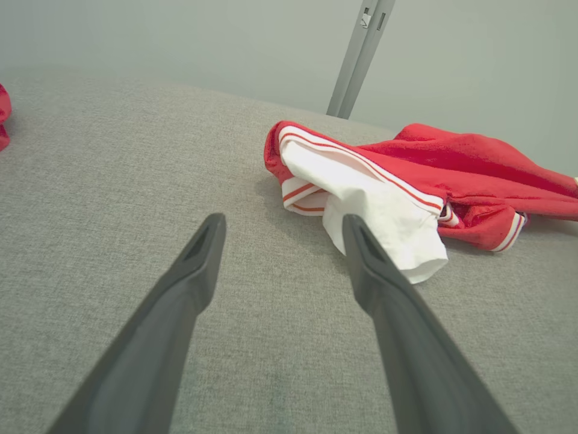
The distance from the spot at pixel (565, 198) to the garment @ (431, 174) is 0.157 m.
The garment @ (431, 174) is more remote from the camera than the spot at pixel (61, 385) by 0.135 m.
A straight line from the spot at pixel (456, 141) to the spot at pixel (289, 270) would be 0.201 m long.
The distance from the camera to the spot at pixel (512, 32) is 0.668 m.
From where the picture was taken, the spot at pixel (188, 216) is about 0.219 m away.
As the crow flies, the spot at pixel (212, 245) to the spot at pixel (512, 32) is 0.902 m.
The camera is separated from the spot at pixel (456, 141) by 0.276 m.
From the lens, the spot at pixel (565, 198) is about 0.302 m away.
